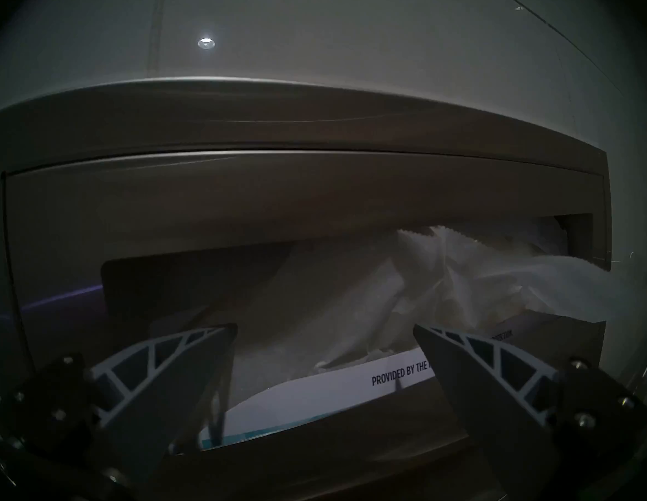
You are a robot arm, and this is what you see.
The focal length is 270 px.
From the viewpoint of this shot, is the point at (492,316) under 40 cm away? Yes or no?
yes
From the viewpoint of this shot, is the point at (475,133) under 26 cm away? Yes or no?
yes
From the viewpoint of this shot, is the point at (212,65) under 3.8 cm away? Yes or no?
no
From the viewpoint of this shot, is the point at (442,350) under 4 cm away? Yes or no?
no
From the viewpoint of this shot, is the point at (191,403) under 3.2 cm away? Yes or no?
no
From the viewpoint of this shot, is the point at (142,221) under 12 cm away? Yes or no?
yes
